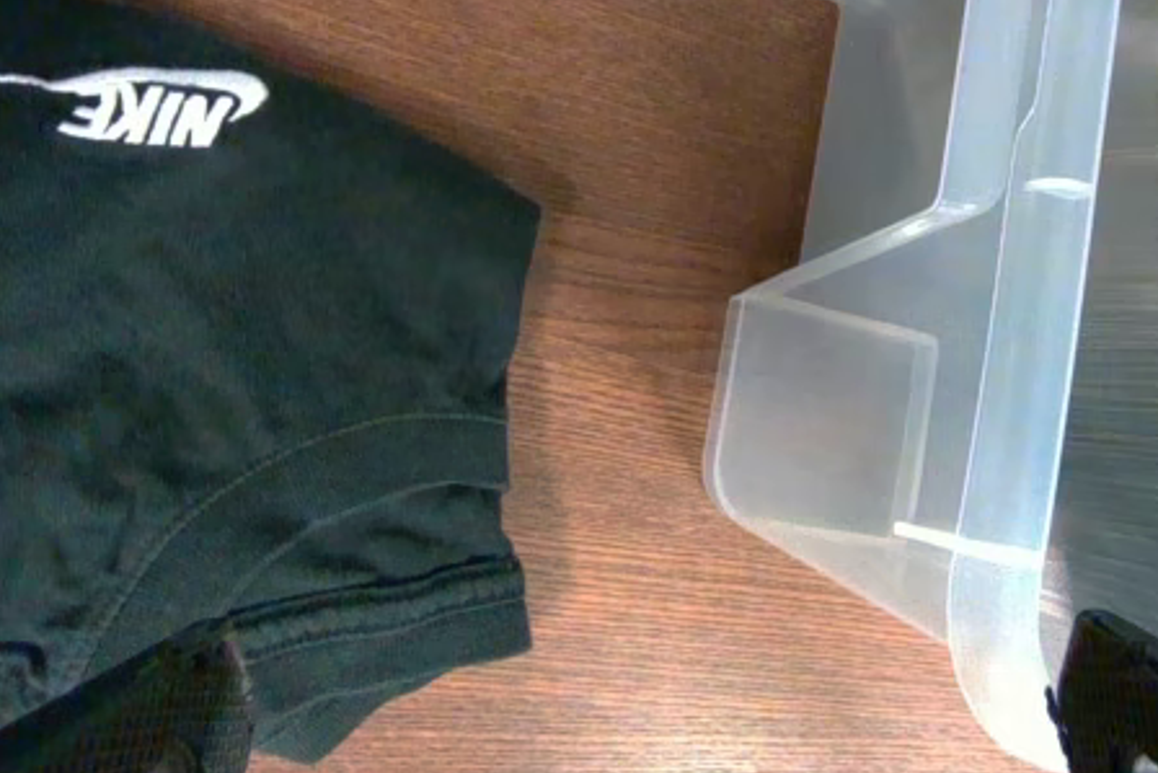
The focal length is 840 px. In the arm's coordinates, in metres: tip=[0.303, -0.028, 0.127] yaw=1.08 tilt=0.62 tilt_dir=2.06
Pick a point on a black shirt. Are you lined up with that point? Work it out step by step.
Black shirt: at (117, 414)
Where the gripper would land if it went straight down: (479, 522)
Error right in the image ≈ -0.074 m
Error up in the image ≈ 0.025 m
Image right, in the arm's axes = (cos(yaw), sin(yaw)) = (cos(1.08), sin(1.08)) = (0.471, 0.882)
Image up, in the arm's axes = (-sin(yaw), cos(yaw)) = (-0.882, 0.471)
Move = error right * image right + error up * image up = -0.074 * (0.471, 0.882) + 0.025 * (-0.882, 0.471) = (-0.057, -0.053) m
Goal = tip + move = (0.303, -0.028) + (-0.057, -0.053) = (0.246, -0.081) m
Length of the move = sqrt((-0.057)^2 + (-0.053)^2) = 0.078 m
Lined up (within 0.02 m)? 0.078 >= 0.02, so no
